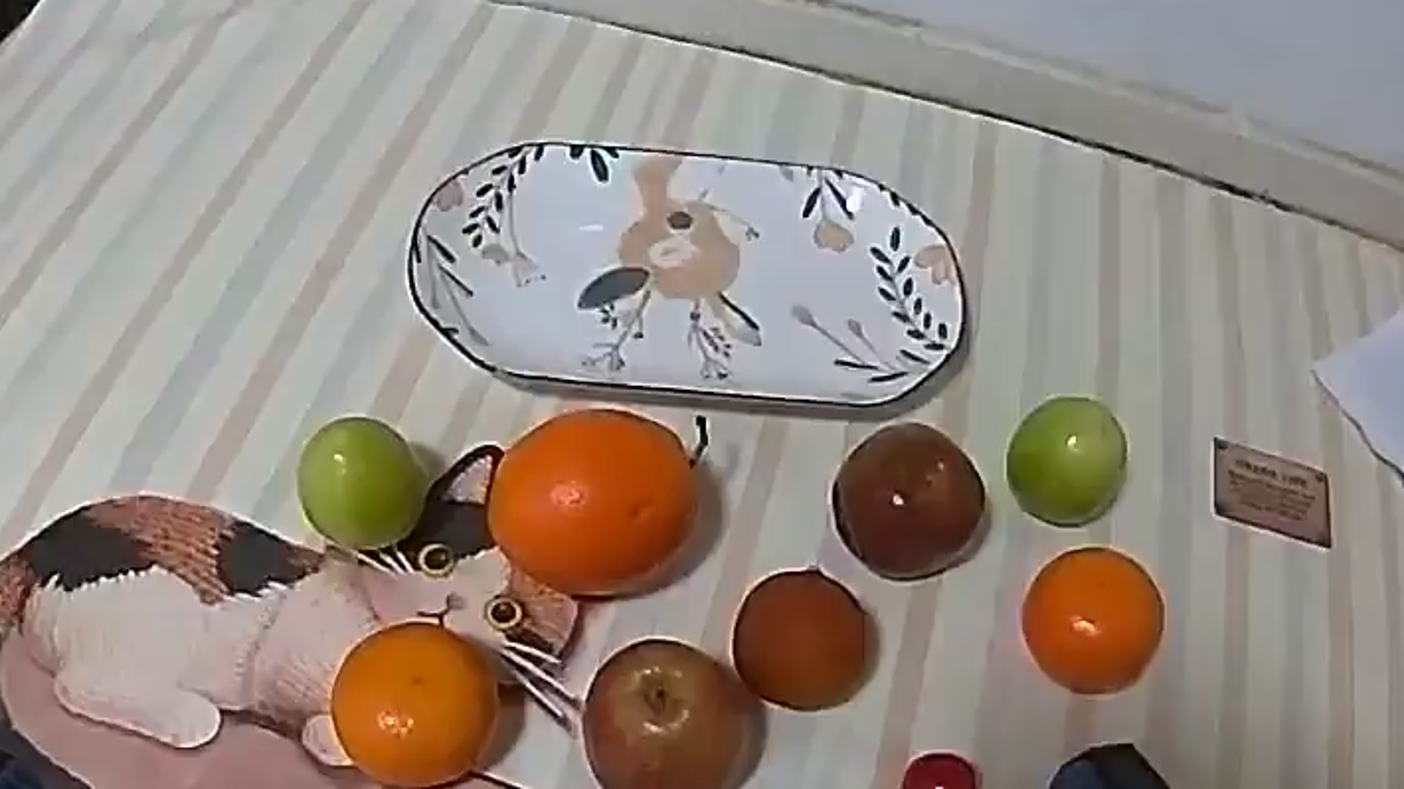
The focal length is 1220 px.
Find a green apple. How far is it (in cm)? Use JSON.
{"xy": [1064, 461], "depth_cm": 50.4}
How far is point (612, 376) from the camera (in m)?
0.57
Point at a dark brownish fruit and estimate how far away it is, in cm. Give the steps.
Pixel: (801, 641)
Opposite edges: (732, 640), (873, 640)
Span in pixels = 873 - 732 = 141 px
Actual span ≈ 5.7 cm
Distance = focal length × actual span / span in pixels = 1220 × 5.7 / 141 = 49.3 cm
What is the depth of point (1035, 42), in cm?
66.7
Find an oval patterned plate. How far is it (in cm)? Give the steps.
Pixel: (570, 265)
Opposite edges: (409, 254), (965, 294)
Span in pixels = √((965 - 409)² + (294 - 254)²) = 557 px
Actual span ≈ 28.0 cm
Distance = focal length × actual span / span in pixels = 1220 × 28.0 / 557 = 61.3 cm
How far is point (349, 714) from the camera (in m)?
0.44
